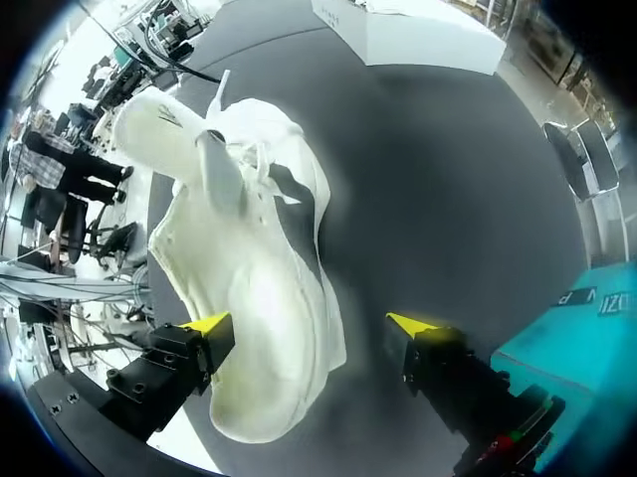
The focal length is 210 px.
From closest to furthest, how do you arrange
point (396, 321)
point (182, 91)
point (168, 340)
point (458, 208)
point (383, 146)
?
point (168, 340), point (396, 321), point (458, 208), point (383, 146), point (182, 91)

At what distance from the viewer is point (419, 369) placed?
0.063 m

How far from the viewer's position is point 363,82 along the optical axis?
0.220 m

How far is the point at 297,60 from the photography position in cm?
25.2

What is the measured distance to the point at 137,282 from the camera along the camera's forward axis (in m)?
0.752

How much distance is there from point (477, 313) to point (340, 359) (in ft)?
0.467

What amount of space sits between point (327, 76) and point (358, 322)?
0.314 meters

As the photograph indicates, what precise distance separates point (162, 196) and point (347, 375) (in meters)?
0.321

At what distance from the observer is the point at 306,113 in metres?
0.223

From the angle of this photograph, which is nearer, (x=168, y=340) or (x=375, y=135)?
(x=168, y=340)

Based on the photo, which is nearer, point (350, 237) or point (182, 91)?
point (350, 237)

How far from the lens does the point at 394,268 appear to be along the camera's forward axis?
17.5cm

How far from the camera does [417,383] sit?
0.203 ft

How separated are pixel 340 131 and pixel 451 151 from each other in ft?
0.426

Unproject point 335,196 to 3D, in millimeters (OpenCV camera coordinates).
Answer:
(23, -43, 197)

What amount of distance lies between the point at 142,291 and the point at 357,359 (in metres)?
1.054

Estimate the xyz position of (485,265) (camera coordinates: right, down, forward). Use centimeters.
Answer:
(17.5, 2.5, 15.7)

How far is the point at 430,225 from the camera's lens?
17.6 cm

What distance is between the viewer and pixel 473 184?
173 millimetres

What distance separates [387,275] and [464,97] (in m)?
0.289

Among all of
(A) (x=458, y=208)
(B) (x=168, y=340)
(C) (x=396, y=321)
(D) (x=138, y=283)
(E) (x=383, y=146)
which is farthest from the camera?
(D) (x=138, y=283)

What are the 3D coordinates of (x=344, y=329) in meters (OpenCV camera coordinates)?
(0.030, 0.079, 0.174)

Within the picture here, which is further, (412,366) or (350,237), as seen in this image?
(350,237)
